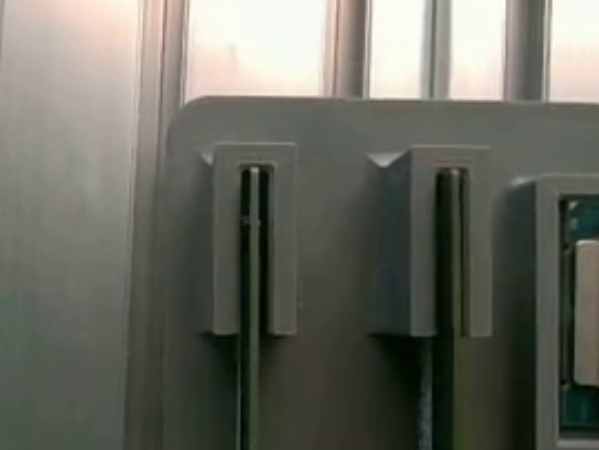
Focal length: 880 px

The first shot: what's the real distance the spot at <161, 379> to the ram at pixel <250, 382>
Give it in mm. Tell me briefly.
approx 34mm
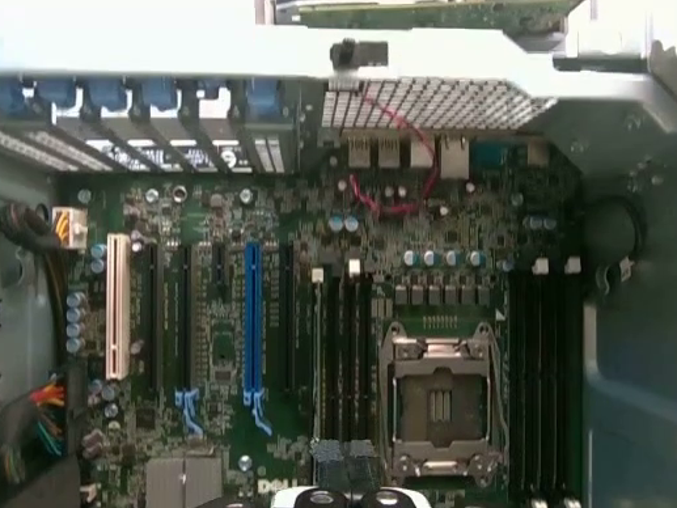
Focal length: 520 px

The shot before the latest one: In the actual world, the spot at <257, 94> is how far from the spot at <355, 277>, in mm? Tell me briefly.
I get 45mm.
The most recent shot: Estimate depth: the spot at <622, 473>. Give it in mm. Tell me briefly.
Close to 295mm.
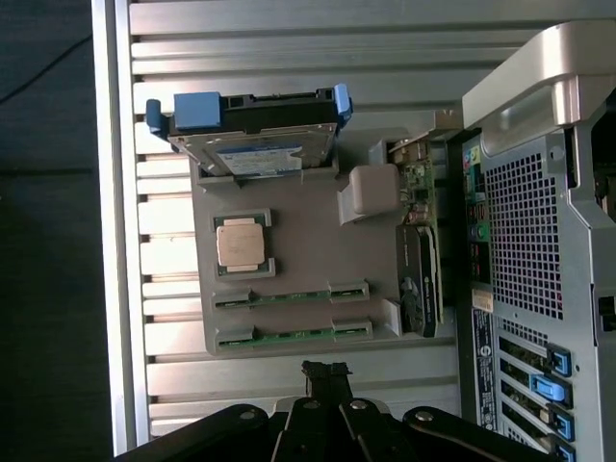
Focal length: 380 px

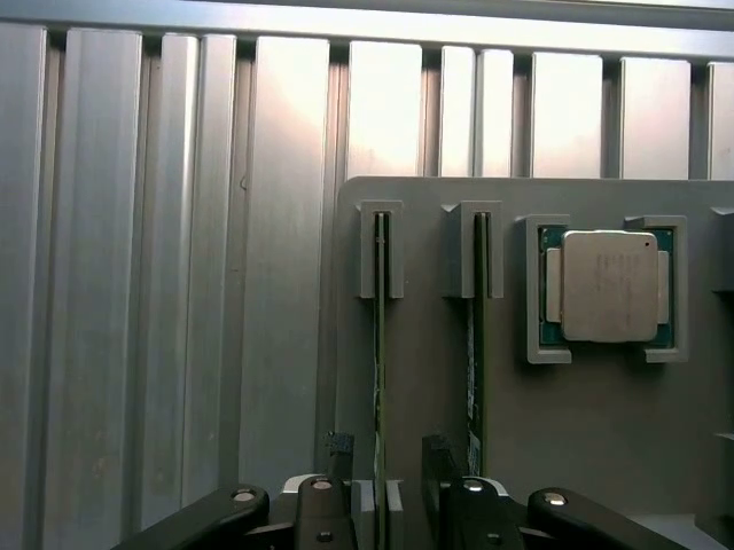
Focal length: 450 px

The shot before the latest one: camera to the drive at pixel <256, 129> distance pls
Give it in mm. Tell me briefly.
222mm.
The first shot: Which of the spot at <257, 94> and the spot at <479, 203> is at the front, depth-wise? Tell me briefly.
The spot at <479, 203>, I think.
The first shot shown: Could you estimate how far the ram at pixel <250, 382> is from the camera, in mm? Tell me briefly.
Looks like 157mm.
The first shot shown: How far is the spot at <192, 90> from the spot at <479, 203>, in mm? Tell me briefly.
Around 66mm, point to point.
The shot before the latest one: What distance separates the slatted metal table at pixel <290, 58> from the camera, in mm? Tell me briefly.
That's 382mm.
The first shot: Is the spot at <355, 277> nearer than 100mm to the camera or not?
no
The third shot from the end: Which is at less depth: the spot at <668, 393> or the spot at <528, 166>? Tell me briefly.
Looks like the spot at <668, 393>.
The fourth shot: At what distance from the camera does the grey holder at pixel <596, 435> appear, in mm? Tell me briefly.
Around 185mm.
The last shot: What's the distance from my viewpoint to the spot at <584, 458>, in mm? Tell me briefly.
185mm from the camera.
